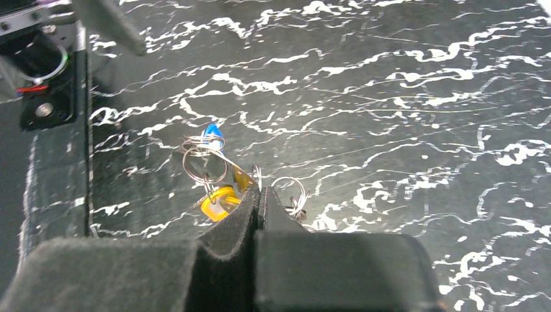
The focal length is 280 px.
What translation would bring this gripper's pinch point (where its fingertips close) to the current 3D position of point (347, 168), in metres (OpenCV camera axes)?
(0.096, -0.006, 0.198)

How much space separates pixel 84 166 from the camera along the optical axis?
0.357 metres

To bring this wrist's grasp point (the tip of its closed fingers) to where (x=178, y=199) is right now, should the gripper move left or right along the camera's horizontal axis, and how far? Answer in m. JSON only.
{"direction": "left", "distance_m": 0.109}

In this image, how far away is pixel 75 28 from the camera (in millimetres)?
437

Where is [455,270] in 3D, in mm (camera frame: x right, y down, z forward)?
(195, 121, 303)

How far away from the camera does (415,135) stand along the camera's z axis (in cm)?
36.2

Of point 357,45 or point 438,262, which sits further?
point 357,45

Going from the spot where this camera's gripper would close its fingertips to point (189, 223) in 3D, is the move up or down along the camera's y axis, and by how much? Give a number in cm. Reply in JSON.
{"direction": "down", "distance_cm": 5.8}

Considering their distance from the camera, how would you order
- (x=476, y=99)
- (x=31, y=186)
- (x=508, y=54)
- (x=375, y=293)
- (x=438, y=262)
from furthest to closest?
(x=508, y=54)
(x=476, y=99)
(x=31, y=186)
(x=438, y=262)
(x=375, y=293)

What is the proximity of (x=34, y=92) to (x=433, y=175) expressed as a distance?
0.546 metres

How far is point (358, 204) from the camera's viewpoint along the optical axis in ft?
1.086

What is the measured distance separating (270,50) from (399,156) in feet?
0.777

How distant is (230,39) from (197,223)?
27.4cm

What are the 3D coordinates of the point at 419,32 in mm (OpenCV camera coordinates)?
(218, -192, 425)

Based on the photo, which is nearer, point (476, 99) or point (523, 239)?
point (523, 239)

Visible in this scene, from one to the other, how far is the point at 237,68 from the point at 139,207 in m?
0.228

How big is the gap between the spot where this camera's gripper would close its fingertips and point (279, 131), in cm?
22.5

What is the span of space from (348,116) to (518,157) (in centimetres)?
21.6

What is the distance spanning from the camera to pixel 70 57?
0.415 meters

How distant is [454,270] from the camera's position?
303 mm

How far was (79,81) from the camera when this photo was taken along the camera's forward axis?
0.405 m

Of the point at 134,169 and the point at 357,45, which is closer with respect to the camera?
the point at 134,169

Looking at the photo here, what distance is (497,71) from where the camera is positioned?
397 mm

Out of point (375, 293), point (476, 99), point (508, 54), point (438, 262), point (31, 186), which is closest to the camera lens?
point (375, 293)

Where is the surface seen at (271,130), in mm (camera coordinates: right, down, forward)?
(-6, -36, 368)

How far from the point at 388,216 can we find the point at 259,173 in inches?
6.23

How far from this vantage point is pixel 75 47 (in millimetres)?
426
